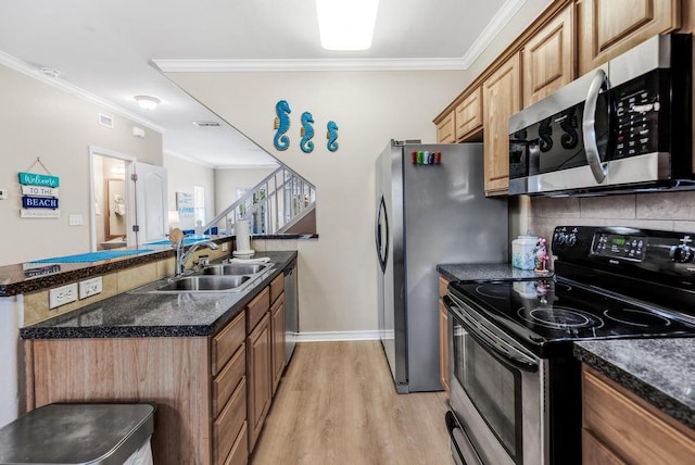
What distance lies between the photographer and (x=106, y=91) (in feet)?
13.3

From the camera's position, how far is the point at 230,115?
3352 mm

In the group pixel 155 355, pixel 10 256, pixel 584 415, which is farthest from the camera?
pixel 10 256

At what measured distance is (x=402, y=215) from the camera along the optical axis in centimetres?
237

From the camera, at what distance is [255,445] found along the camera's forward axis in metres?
1.92

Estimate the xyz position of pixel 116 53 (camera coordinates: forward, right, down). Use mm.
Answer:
(3131, -2056, -1592)

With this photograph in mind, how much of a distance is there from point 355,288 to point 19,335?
8.44 feet

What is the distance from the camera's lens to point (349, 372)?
2777 mm

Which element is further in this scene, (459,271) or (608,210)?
(459,271)

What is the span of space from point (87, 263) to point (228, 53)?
2336mm

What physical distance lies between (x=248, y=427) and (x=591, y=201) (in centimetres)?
199

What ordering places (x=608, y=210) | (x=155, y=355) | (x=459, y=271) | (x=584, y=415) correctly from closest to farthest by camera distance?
(x=584, y=415), (x=155, y=355), (x=608, y=210), (x=459, y=271)

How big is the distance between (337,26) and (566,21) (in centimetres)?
147

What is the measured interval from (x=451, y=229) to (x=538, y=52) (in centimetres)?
111

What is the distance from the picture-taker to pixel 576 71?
1.38 m

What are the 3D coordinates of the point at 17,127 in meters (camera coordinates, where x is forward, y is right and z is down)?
(3.28, -3.07, -0.98)

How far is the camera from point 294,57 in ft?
10.5

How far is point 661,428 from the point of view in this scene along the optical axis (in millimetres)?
683

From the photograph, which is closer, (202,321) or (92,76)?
(202,321)

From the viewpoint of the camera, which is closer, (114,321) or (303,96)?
(114,321)

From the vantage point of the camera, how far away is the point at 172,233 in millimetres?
2117

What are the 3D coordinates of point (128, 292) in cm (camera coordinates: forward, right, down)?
(170, -106, 29)

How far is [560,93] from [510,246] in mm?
1221
